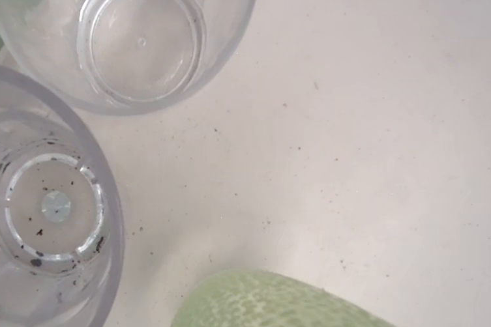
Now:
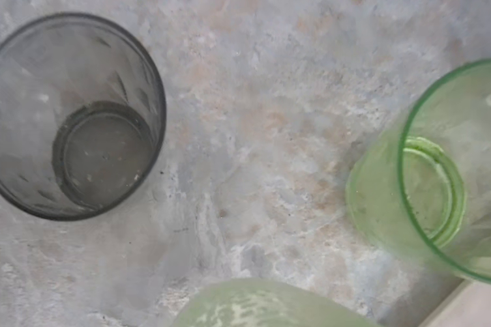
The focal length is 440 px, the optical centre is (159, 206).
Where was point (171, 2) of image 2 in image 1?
out of view
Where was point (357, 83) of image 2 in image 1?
out of view
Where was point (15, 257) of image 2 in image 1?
out of view
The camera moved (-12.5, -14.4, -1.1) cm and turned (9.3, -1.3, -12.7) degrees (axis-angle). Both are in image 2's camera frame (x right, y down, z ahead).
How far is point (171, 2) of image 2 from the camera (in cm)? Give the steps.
Match in image 1: out of view, so can't triangulate
Estimated depth ≈ 24.7 cm
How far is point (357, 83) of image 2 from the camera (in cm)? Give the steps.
Match in image 1: out of view, so can't triangulate
Estimated depth ≈ 23.5 cm
